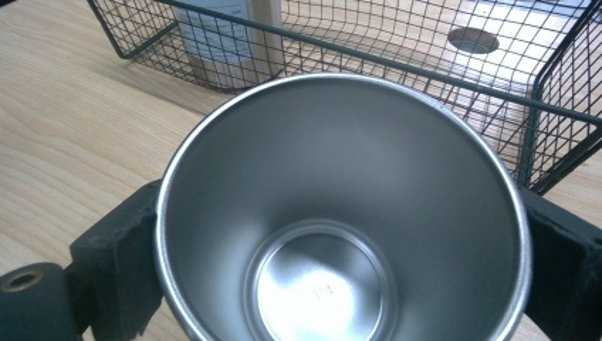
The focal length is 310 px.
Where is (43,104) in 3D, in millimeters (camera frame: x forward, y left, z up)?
(280, 235, 60)

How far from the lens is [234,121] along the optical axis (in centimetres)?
8.4

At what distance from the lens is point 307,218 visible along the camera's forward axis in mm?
116

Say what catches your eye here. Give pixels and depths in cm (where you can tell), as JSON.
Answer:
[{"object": "upright steel cup", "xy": [341, 206], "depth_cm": 11.1}, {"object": "wire basket", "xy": [561, 121]}]

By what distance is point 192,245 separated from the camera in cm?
7.8

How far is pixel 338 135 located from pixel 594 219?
20.4 centimetres

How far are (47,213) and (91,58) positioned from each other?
0.615 ft

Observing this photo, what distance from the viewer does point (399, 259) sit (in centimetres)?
10.0

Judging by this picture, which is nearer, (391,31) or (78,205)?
(78,205)

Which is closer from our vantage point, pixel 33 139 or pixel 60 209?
pixel 60 209

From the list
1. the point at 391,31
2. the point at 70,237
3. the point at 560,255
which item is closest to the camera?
the point at 560,255

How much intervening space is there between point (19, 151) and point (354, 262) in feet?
0.934

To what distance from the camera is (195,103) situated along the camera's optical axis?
0.273 meters

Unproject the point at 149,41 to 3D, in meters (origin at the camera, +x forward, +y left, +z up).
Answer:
(0.322, 0.158, 0.135)

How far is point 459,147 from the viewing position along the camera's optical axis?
0.079m

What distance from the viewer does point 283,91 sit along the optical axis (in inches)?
3.35

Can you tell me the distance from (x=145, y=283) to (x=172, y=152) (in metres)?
0.188

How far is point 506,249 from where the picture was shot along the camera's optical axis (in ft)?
0.224
